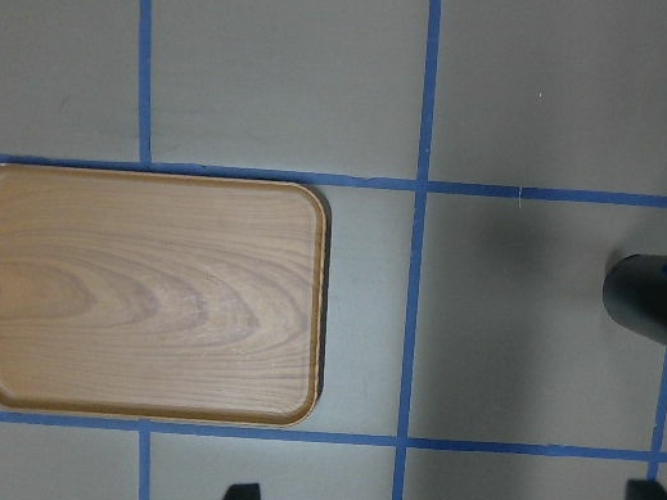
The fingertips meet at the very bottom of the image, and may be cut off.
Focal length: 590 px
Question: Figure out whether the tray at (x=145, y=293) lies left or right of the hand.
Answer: To bring the tool in line with the tray, nudge it left.

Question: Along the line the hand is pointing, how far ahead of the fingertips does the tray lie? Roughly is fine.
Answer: Measured along the approach axis, the fingertips are short of the tray by 377 mm.

